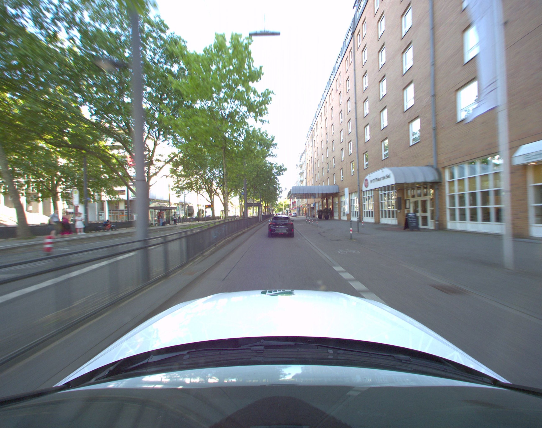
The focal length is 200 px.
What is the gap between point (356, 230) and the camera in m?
15.1

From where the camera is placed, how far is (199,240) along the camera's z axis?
6410 mm

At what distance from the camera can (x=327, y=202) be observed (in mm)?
39410

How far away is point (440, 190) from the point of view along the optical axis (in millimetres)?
12350

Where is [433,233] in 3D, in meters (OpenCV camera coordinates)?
(8.55, 1.10, 10.90)

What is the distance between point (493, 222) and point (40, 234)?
27.7 m

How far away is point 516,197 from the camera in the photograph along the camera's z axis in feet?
27.7

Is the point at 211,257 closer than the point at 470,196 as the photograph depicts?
Yes

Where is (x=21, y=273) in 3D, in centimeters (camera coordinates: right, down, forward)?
(-241, 57, 193)

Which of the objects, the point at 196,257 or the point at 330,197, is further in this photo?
the point at 330,197

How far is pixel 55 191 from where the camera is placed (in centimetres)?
3176

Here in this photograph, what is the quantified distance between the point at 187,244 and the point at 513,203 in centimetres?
1287

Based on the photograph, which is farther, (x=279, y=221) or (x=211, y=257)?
(x=279, y=221)

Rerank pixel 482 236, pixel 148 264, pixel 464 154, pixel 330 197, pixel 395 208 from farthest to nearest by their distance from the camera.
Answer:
pixel 330 197 > pixel 395 208 > pixel 464 154 > pixel 482 236 > pixel 148 264

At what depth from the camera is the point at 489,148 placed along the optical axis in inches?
372

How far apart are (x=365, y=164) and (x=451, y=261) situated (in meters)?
18.9

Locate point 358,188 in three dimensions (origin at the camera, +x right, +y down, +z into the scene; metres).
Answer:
(10.02, -2.89, 24.36)

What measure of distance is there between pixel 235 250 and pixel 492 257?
8321mm

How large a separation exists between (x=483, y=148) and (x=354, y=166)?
15.9 metres

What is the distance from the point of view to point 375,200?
20.4 meters

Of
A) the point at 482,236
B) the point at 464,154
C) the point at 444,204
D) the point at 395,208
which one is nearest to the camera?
the point at 482,236

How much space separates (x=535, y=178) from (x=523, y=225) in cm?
186

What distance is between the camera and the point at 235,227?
38.2 ft
